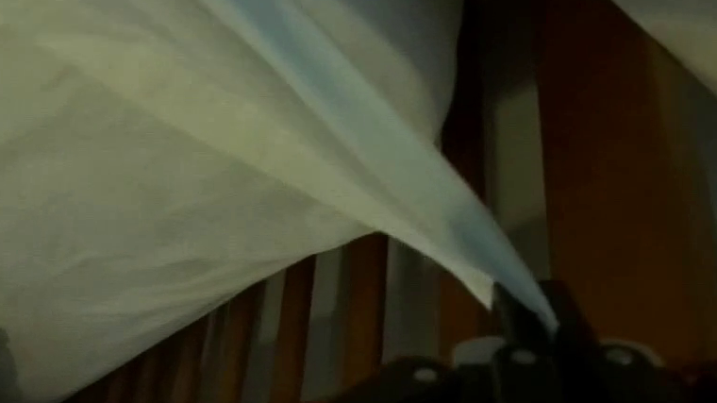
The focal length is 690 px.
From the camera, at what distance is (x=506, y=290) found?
15.4cm

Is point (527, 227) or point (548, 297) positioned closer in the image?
point (548, 297)

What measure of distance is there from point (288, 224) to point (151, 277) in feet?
0.508

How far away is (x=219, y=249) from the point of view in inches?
19.48

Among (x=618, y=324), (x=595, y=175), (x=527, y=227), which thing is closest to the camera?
(x=618, y=324)

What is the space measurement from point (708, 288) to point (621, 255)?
4.3 cm

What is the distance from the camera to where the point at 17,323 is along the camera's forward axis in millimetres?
669

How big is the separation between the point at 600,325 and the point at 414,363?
0.732 feet

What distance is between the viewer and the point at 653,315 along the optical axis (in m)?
0.294

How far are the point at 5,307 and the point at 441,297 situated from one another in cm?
43.5

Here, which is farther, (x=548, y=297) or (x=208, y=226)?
(x=208, y=226)

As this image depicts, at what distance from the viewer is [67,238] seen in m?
0.534

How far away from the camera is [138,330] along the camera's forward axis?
65.1 centimetres

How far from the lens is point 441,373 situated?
0.117 meters

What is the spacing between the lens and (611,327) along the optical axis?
308 mm

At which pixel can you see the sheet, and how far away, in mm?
[103, 176], 463 mm

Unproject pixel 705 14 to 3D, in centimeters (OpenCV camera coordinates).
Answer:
(18.8, -10.1, 37.2)

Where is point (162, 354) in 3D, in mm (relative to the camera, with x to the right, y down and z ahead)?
(-211, 166, 753)
